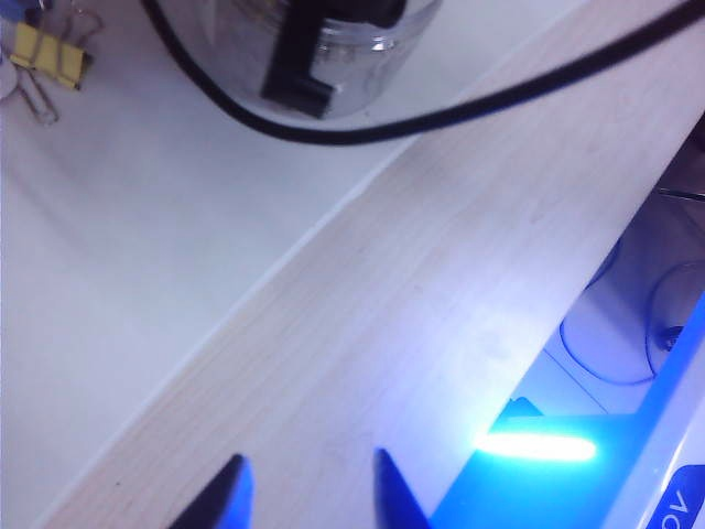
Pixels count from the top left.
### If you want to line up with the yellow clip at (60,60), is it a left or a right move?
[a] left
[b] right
[a]

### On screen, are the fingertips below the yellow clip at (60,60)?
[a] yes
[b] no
[a]

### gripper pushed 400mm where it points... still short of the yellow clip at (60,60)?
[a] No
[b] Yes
[a]

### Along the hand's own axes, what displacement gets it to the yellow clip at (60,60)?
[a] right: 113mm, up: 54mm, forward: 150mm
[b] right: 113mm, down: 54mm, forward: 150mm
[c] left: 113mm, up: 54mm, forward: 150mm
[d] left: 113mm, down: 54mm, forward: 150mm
[c]

